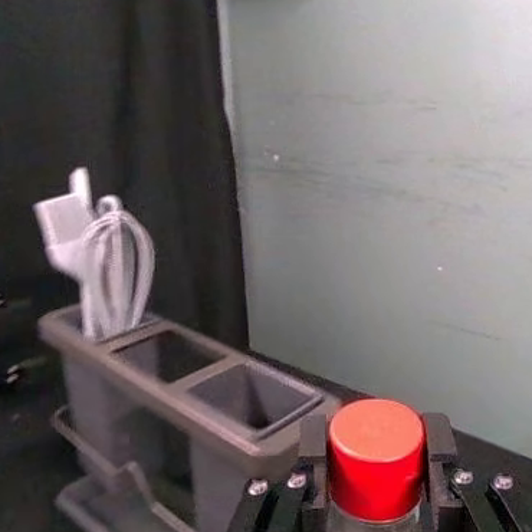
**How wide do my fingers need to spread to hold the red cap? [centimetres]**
Approximately 2.4 cm

